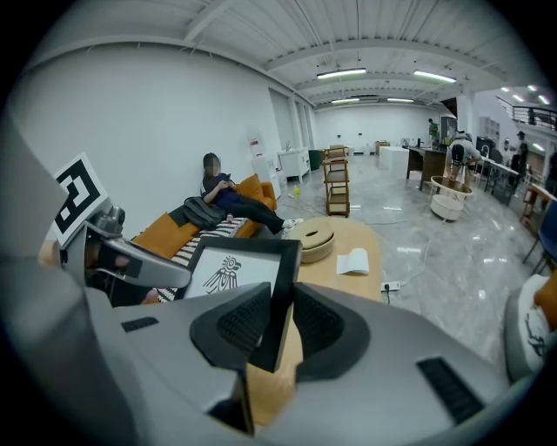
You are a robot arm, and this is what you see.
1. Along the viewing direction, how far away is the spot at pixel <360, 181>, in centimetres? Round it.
257 cm
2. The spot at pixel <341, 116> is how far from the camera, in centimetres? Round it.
428 cm
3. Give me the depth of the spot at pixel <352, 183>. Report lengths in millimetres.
2567 mm
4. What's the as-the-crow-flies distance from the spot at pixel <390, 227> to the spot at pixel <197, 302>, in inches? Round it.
67 in
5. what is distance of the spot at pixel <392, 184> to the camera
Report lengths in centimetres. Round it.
218 cm
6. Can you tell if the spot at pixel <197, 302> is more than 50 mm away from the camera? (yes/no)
yes
